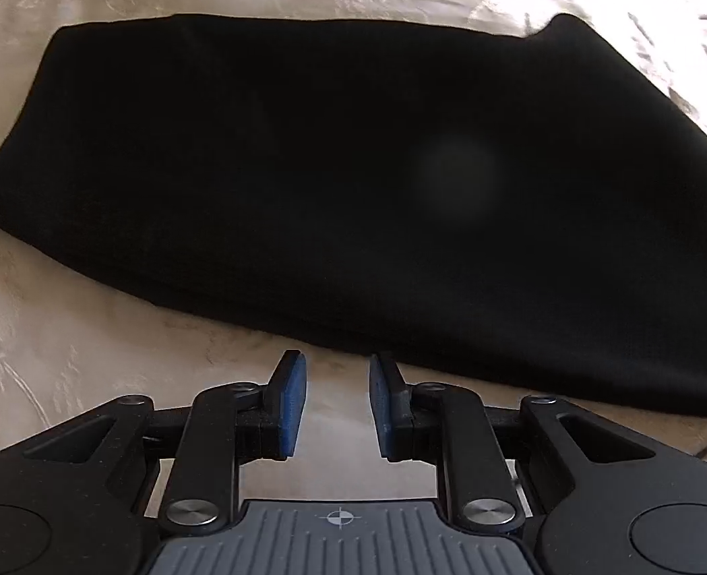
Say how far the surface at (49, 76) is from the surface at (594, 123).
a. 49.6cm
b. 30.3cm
b.
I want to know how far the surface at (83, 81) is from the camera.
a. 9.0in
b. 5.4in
a.
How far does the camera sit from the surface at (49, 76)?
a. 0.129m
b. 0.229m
b.
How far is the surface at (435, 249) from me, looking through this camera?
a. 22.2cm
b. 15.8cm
a.
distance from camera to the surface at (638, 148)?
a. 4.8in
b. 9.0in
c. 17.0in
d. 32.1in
b.
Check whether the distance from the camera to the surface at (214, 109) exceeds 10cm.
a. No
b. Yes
b.
